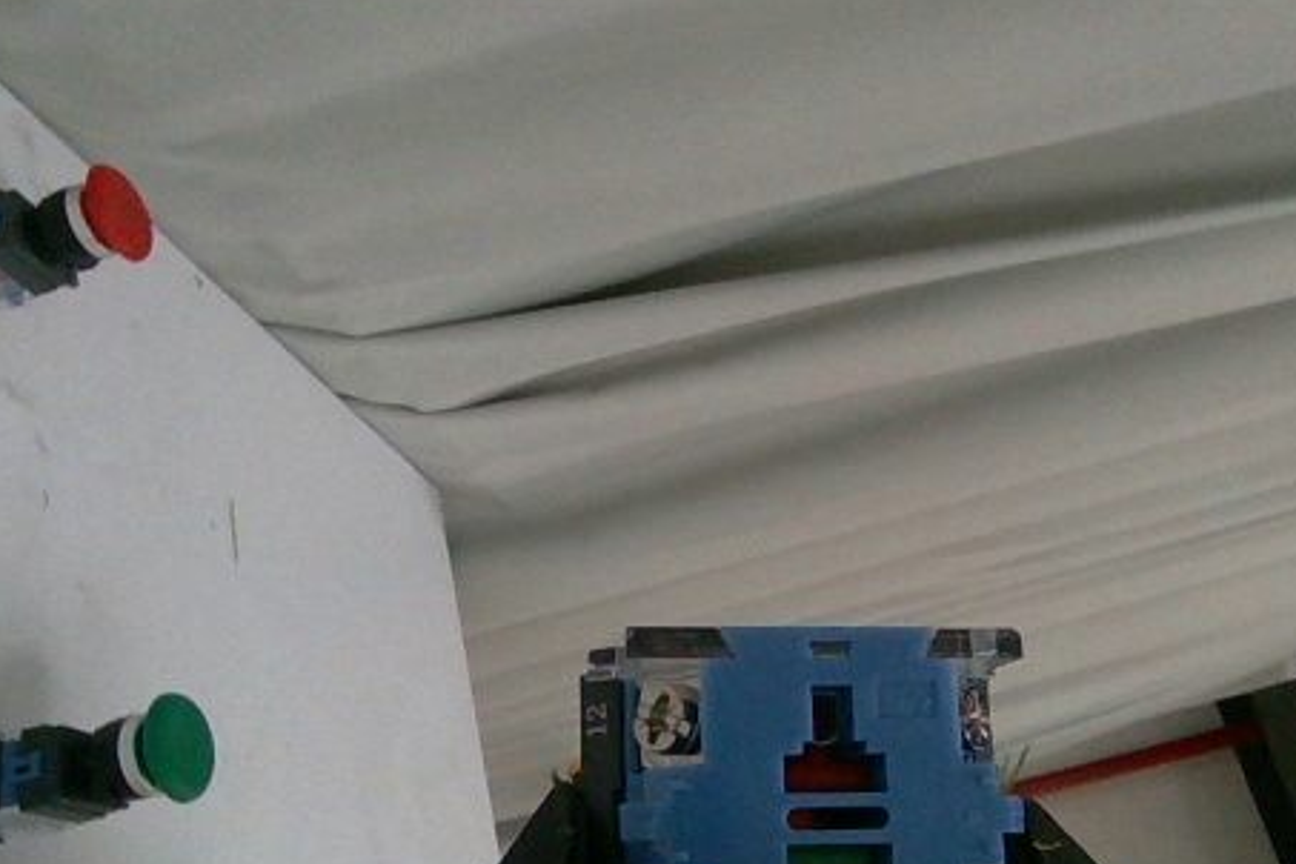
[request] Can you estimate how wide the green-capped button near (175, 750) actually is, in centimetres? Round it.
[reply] 3 cm
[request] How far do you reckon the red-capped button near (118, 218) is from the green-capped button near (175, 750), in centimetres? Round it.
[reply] 21 cm
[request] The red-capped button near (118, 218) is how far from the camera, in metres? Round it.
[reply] 0.44 m
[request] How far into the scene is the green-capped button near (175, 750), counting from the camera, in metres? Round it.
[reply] 0.39 m
